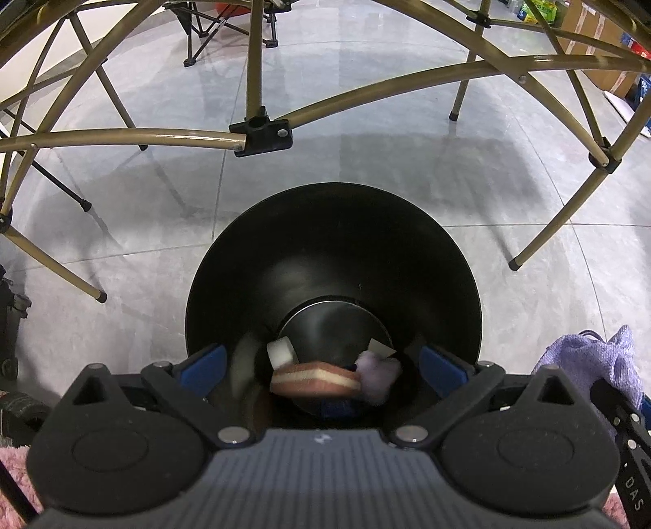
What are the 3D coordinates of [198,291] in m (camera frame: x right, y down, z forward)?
(-0.094, 0.015, 0.214)

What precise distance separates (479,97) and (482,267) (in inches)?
22.67

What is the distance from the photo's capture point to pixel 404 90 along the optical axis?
19.0cm

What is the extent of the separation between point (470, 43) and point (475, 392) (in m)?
0.194

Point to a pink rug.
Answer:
[18, 476]

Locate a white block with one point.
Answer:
(281, 353)

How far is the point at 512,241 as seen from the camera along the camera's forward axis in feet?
1.710

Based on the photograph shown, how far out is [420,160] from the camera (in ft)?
1.968

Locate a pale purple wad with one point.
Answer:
(378, 368)

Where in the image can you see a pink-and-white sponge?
(315, 380)

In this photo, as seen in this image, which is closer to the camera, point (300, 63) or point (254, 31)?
point (254, 31)

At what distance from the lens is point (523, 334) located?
451 mm

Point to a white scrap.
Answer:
[382, 347]

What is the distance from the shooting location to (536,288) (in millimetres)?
482

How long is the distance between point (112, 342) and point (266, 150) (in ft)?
1.588

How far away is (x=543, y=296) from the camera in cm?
47.5

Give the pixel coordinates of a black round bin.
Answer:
[427,252]

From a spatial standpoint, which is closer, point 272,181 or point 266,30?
point 272,181

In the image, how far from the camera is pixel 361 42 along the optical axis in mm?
840

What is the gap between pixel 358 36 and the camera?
861 millimetres

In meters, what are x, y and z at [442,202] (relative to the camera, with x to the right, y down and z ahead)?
(0.233, -0.138, 0.557)

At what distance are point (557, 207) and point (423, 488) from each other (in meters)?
0.767

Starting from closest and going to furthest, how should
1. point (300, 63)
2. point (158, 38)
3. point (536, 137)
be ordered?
point (536, 137) < point (300, 63) < point (158, 38)
